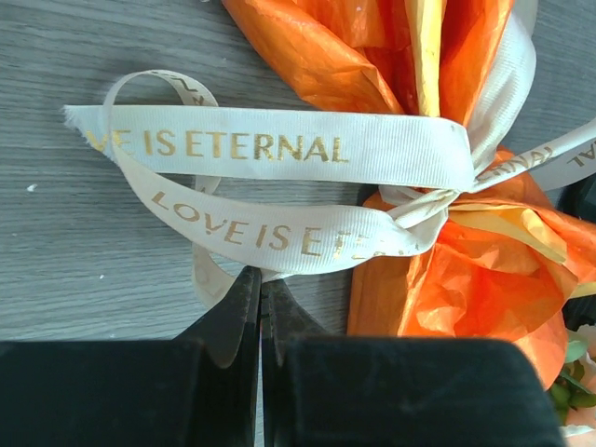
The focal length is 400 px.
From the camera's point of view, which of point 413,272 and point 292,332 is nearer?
point 292,332

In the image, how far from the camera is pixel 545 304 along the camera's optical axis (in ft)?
0.644

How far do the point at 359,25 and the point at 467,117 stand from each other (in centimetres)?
5.3

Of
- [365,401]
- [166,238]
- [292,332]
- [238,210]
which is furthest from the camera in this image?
[166,238]

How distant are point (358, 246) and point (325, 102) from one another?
65 millimetres

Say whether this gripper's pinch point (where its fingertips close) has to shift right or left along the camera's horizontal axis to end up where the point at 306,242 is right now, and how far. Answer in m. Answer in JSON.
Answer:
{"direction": "right", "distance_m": 0.018}

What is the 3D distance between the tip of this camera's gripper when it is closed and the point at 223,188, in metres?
0.049

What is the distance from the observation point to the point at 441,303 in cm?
20.7

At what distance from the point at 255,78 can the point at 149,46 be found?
4.6cm

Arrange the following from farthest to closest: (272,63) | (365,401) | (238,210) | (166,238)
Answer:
(166,238) → (272,63) → (238,210) → (365,401)

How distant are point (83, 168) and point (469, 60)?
0.148 metres

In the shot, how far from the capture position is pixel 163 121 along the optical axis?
13.0cm

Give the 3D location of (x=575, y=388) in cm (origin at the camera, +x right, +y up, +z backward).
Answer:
(17.5, -10.5, -26.7)

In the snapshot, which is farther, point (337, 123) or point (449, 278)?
point (449, 278)

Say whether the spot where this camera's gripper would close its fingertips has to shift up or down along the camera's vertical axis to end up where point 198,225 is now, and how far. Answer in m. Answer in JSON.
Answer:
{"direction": "up", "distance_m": 0.018}

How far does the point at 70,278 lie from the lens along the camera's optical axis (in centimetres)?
15.5

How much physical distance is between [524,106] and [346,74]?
20.4 centimetres

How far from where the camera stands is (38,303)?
0.151 m

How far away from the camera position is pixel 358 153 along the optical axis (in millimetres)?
138

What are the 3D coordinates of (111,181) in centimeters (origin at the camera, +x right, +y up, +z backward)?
(-7.3, 1.7, -15.2)

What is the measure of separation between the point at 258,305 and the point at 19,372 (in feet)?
0.248

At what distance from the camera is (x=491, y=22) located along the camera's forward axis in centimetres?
14.6

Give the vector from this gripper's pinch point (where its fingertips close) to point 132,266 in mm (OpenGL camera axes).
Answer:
(-56, 0, -20)

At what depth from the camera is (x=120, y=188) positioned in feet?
0.509

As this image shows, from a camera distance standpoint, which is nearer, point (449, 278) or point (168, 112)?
point (168, 112)

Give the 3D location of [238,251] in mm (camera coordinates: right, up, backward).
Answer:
(-18, -9, -122)

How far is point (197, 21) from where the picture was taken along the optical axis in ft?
0.495
